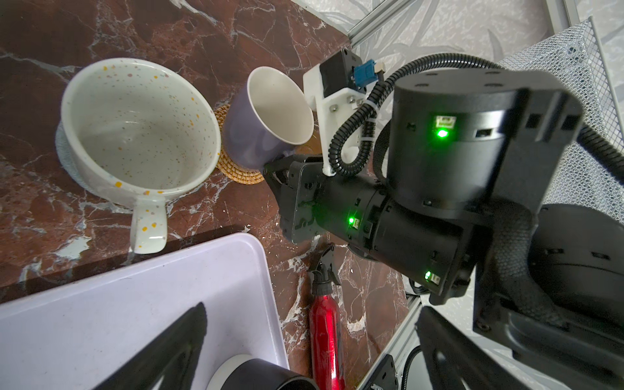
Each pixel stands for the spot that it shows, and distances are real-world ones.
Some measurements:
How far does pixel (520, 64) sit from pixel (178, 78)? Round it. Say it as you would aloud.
twenty-two inches
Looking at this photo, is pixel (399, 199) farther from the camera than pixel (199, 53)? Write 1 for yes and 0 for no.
0
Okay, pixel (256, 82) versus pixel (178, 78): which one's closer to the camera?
pixel (178, 78)
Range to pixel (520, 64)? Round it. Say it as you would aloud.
sixteen inches
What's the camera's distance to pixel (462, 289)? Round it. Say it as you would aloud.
five inches
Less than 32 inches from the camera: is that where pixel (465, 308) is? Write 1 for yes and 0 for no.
1
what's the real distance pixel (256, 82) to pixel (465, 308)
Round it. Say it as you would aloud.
twenty-six inches
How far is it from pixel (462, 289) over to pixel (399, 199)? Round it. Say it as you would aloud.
three inches
